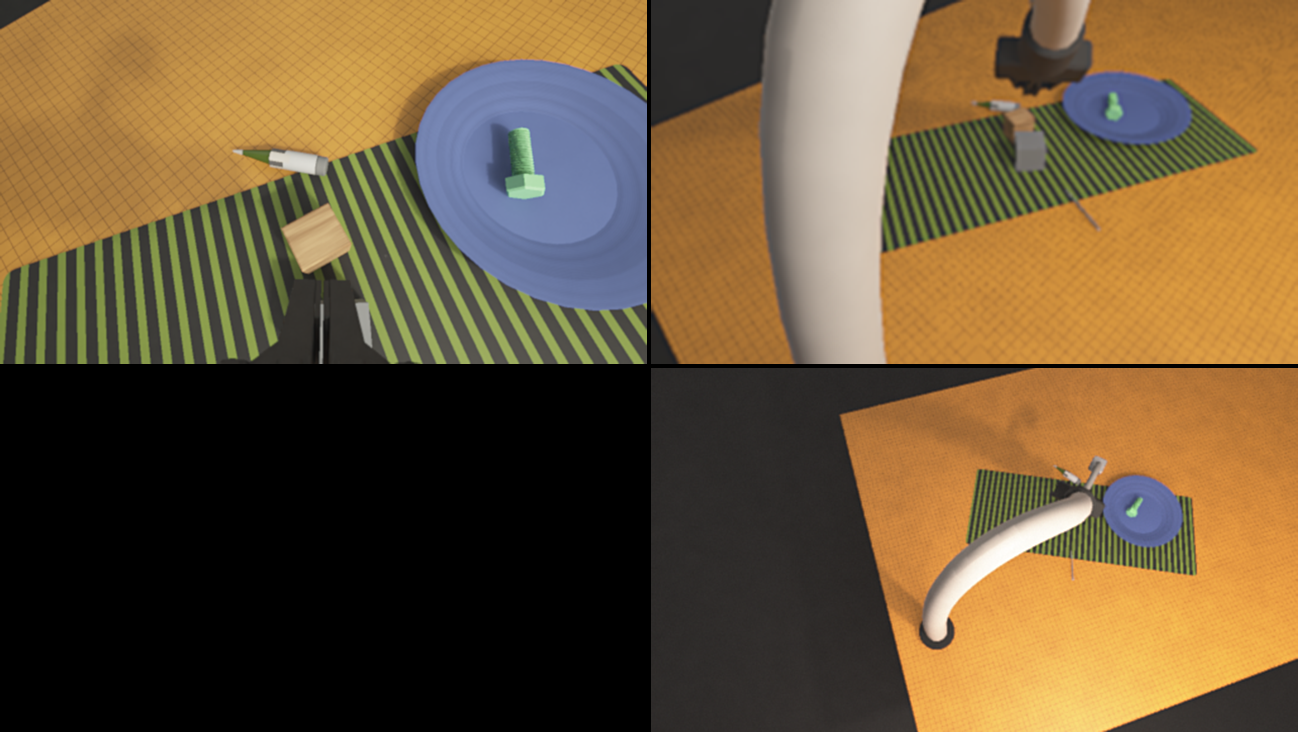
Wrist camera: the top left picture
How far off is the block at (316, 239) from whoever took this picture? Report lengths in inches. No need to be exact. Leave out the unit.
8
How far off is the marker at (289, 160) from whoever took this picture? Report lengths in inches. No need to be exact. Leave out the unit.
10
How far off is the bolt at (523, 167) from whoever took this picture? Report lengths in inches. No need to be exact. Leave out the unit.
9
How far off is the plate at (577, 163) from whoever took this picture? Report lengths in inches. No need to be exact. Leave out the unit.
10
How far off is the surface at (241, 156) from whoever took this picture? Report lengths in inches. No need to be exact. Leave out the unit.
11
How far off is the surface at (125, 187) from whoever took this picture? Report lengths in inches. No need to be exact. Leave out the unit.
10
